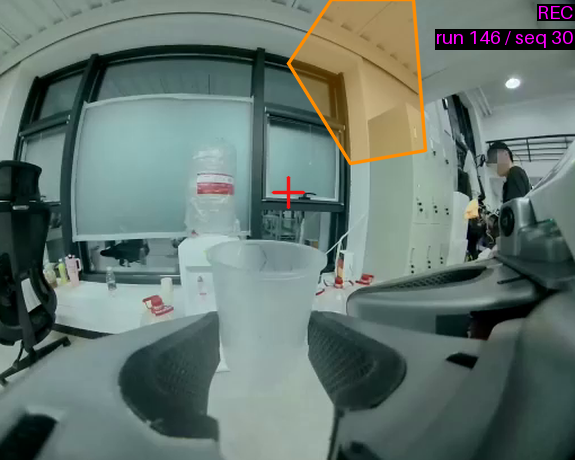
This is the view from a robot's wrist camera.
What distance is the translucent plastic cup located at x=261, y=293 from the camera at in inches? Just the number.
2.9

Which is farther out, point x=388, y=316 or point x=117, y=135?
point x=117, y=135

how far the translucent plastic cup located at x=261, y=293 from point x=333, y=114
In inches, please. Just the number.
85.7

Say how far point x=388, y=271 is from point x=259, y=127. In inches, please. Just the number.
61.2

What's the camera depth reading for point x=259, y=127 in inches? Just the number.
50.4

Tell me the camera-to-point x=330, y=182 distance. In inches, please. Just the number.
66.5

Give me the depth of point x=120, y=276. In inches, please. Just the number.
39.6

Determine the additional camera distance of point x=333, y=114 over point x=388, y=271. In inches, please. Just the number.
17.8

